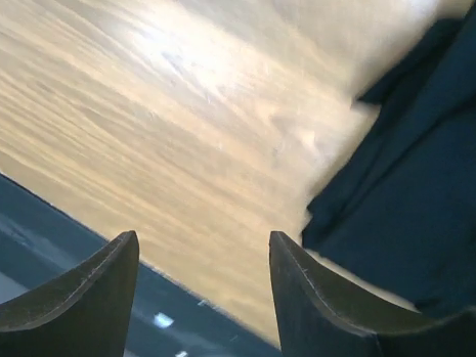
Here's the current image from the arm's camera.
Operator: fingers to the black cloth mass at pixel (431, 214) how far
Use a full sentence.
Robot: Right now, the black cloth mass is 7 inches from the gripper tips.
